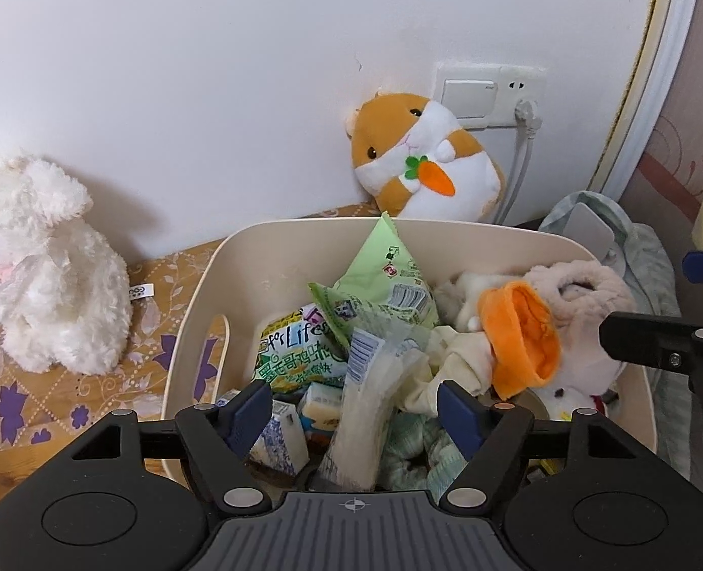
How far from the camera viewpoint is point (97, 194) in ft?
1.062

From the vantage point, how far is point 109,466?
0.204ft

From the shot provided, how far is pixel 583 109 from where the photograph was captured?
0.515 m

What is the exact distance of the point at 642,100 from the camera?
0.452 metres

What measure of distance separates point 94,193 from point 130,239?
0.075m

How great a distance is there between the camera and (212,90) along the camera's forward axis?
32.3 centimetres

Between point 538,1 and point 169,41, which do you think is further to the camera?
point 538,1

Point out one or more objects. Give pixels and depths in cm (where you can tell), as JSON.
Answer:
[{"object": "cream basket", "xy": [204, 289]}, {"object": "patterned cloth", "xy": [153, 320], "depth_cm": 35.1}, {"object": "clear barcode packet", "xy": [367, 412]}, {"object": "white plush rabbit", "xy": [47, 264]}, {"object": "orange hamster plush", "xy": [427, 163]}]

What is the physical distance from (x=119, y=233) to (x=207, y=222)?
4.21 inches

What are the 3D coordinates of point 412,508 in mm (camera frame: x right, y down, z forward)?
(10, 38, 58)

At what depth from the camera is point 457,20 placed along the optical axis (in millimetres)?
353

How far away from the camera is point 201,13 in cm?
26.0

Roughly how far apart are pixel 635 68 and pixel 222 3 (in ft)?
2.040

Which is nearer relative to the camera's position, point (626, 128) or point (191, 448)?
point (191, 448)

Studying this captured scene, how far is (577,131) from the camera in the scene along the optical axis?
0.548 metres

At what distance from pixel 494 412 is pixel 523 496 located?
44 mm

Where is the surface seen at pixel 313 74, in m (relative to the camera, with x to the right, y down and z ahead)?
(-0.040, -0.220, 0.359)
